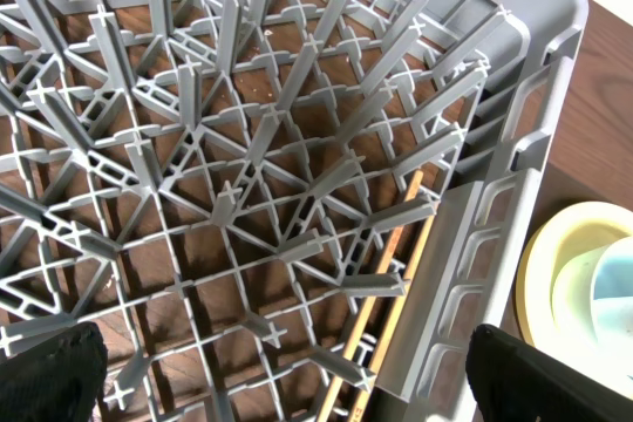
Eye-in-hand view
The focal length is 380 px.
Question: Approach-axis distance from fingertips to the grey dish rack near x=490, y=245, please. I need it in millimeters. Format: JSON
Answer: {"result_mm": 136}

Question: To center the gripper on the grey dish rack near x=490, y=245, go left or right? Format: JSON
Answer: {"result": "right"}

